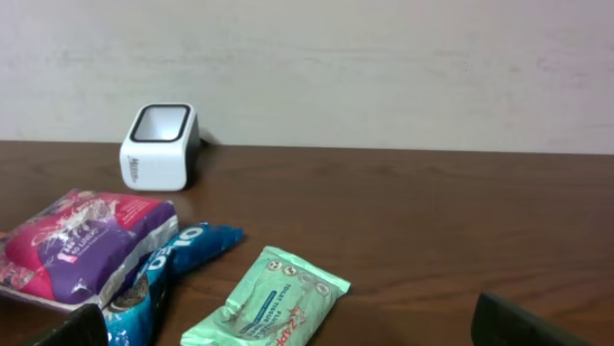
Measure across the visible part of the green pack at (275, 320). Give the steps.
Real size ≈ 7.1 cm
Opposite edges: (233, 292), (307, 342)
Size in the image = √((307 - 233)² + (342 - 292)²) = 89 px
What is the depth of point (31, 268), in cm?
28.4
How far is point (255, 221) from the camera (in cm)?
42.9
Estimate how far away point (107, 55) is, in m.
0.570
